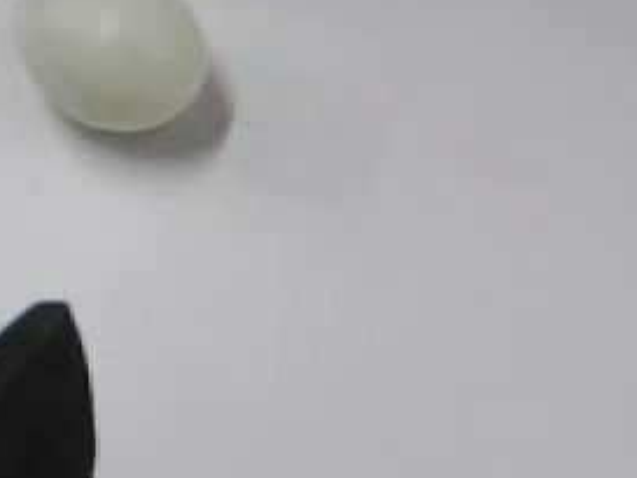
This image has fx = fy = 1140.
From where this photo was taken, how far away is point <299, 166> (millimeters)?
About 341 mm.
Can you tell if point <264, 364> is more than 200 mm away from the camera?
Yes.
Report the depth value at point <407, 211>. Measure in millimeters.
About 334 mm.
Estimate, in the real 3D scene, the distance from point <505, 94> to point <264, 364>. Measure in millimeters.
About 108 mm.
